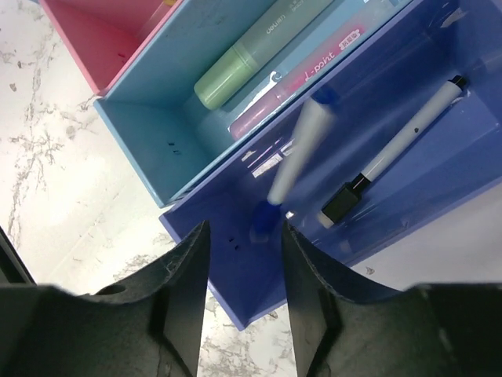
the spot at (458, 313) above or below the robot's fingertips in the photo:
Below.
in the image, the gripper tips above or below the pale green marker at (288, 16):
Below.
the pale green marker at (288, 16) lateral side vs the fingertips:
Right.
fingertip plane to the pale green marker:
0.12 metres.
